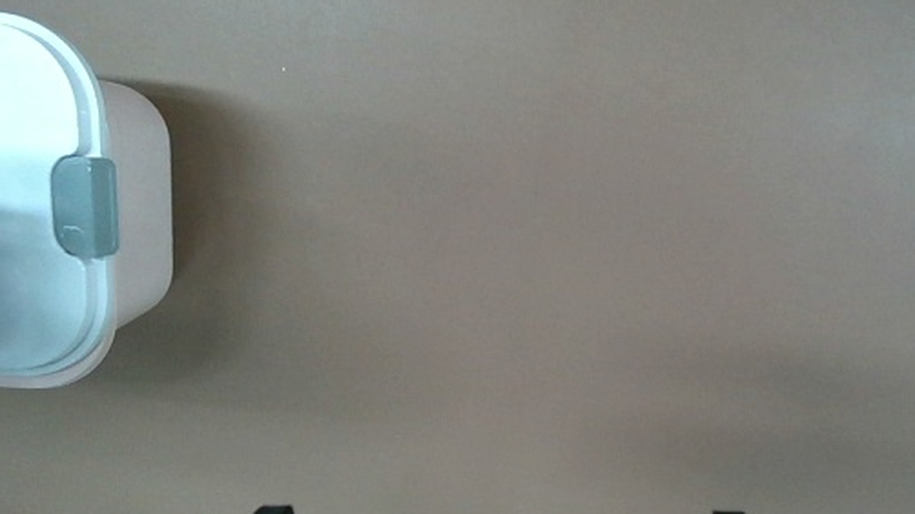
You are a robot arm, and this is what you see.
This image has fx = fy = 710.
### What is the longest dimension of the grey clip?
About 6.7 centimeters.

### What's the distance to the grey clip from the camera position?
About 44.8 centimeters.

### How far is the box from where the picture was taken?
About 44.6 centimeters.

